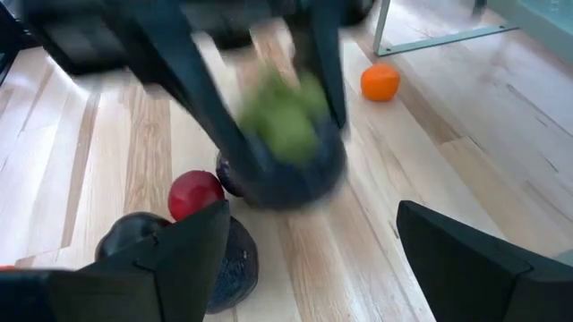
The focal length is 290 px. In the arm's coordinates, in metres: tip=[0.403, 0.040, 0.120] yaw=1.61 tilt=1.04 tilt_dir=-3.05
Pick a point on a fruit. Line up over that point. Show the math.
Fruit: at (195, 191)
Spot straight below the gripper: (316, 300)
Offset right in the picture ~ -0.087 m
Offset up in the picture ~ 0.066 m
Picture right, in the arm's axes = (cos(yaw), sin(yaw)) = (cos(1.61), sin(1.61)) = (-0.039, 0.999)
Picture up, in the arm's axes = (-sin(yaw), cos(yaw)) = (-0.999, -0.039)
Move = offset right * picture right + offset up * picture up = -0.087 * (-0.039, 0.999) + 0.066 * (-0.999, -0.039) = (-0.063, -0.089) m
Target = tip + move = (0.403, 0.040) + (-0.063, -0.089) = (0.340, -0.049) m
Distance to move = sqrt((-0.063)**2 + (-0.089)**2) = 0.109 m
Lined up already (within 0.02 m)? 0.109 >= 0.02, so no
